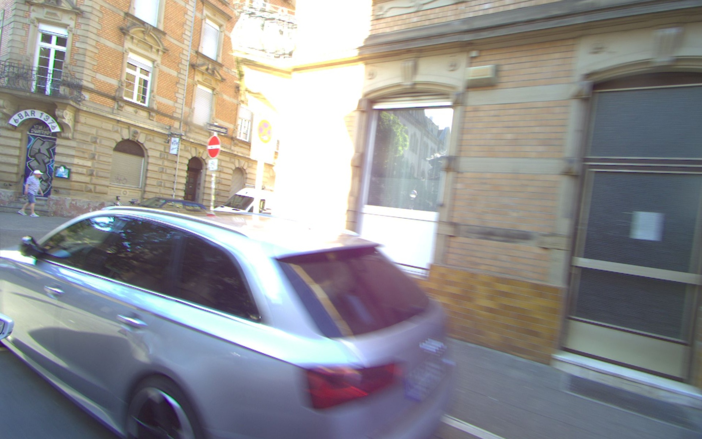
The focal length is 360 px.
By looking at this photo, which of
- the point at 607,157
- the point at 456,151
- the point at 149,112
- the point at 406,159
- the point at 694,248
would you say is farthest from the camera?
the point at 149,112

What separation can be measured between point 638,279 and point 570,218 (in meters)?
0.95

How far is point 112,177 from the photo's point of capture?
16.9 metres

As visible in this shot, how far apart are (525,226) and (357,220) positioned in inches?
101

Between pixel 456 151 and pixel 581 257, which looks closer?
pixel 581 257

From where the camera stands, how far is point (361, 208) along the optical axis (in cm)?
607

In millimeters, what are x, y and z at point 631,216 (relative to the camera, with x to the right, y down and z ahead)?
(3175, -140, 4111)

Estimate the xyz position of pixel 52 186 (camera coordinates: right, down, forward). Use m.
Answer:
(-12.60, -1.75, 15.13)

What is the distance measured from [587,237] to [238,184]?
21646 millimetres

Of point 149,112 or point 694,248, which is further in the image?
point 149,112

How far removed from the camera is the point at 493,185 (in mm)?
4762

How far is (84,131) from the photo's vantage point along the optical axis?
15.4 meters

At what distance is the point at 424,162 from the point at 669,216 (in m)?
3.16

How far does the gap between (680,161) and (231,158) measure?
21.6 meters

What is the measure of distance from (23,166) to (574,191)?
1957 centimetres

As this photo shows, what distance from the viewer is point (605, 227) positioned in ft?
13.9

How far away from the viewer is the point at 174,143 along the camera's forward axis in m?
17.9

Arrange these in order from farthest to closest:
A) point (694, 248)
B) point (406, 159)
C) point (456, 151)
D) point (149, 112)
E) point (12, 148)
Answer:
point (149, 112), point (12, 148), point (406, 159), point (456, 151), point (694, 248)

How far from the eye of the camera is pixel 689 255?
12.6 feet

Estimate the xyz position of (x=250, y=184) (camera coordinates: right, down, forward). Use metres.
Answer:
(-6.66, -2.84, 23.61)

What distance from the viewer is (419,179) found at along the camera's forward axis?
5.95 meters

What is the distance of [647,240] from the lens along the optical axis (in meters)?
4.05

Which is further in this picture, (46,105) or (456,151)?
(46,105)
